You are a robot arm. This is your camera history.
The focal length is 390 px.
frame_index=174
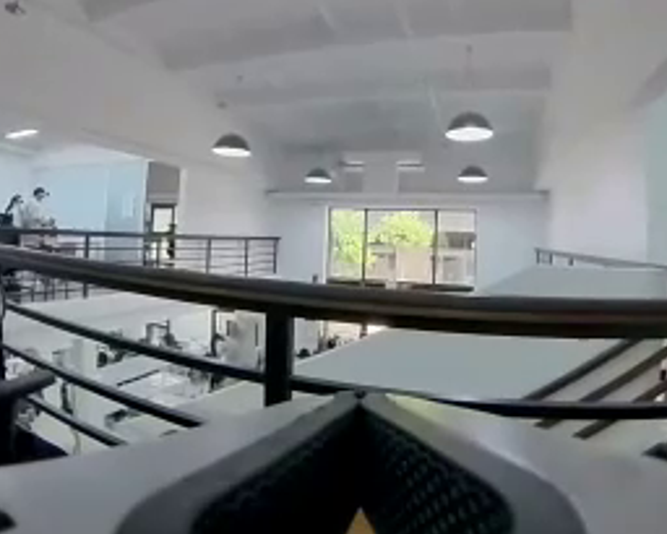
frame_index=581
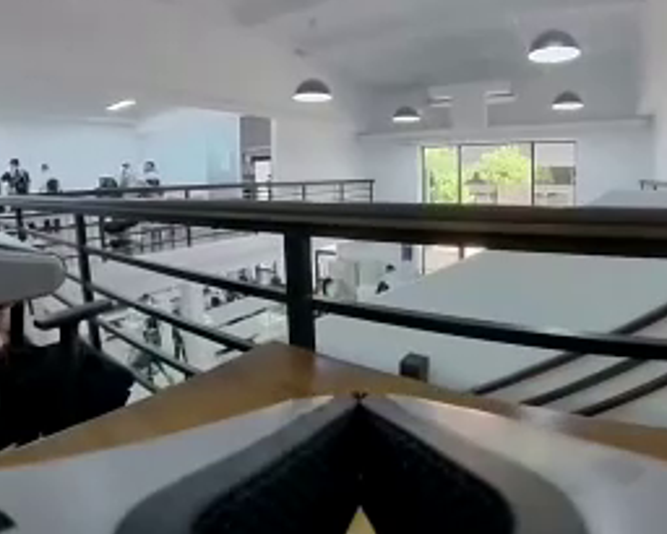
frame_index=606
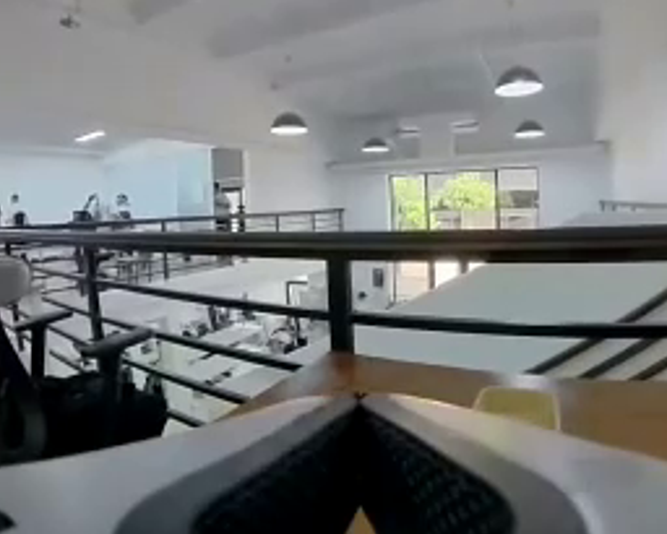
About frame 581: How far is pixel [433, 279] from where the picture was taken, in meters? 2.5 m
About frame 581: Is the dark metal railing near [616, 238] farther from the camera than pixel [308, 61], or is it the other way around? pixel [308, 61]
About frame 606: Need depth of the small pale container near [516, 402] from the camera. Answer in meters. 0.6 m
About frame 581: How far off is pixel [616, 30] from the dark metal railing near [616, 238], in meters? 6.2 m
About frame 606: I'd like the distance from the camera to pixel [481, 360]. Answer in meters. 2.5 m
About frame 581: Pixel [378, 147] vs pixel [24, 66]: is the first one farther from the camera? yep
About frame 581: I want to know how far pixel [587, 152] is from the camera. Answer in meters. 5.2 m
